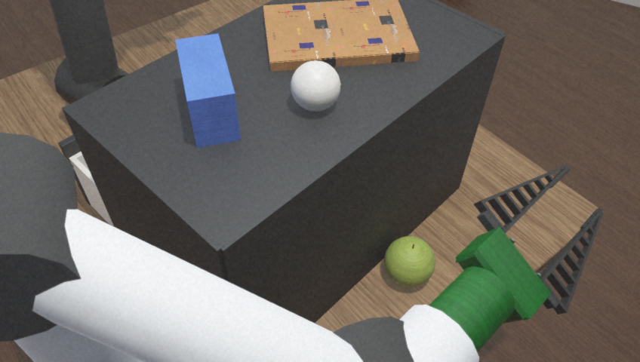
[INFO] the book at (x=338, y=34) compared to the ball at (x=315, y=86), nearer: ball
[INFO] dist the ball at (x=315, y=86) to the block at (x=208, y=90) (cm): 11.6
[INFO] the block at (x=208, y=90) compared to the surface at (x=412, y=205), nearer: block at (x=208, y=90)
